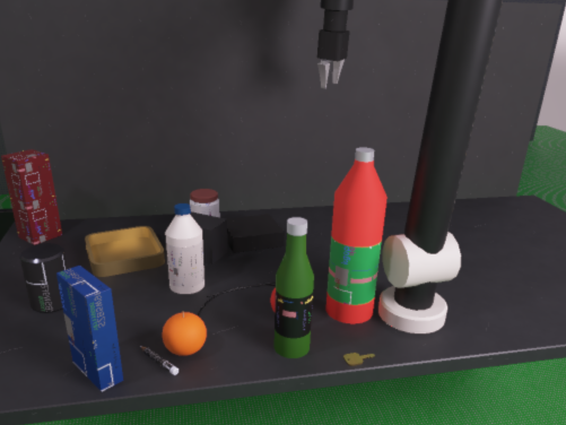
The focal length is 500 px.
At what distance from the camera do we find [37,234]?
116.2 cm

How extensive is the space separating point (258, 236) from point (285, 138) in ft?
1.297

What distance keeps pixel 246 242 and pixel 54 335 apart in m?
0.456

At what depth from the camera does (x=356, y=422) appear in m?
1.670

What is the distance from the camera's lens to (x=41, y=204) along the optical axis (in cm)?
115.2

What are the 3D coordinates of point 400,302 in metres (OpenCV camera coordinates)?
(0.212, 0.162, 0.900)

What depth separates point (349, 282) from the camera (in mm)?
874

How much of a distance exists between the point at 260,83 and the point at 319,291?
2.091 ft

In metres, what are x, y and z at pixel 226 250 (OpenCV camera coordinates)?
(-0.129, 0.087, 1.147)

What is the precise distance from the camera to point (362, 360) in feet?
2.644

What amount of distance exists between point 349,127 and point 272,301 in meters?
0.739

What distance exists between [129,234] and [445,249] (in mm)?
729

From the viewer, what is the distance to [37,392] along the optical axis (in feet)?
2.360

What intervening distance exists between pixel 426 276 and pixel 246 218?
0.523 meters

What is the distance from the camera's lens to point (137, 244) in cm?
117.2

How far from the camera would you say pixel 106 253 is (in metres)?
1.126

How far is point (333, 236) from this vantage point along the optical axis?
87.3 centimetres

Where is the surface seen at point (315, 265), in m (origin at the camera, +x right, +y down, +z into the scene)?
(0.073, 0.117, 1.111)
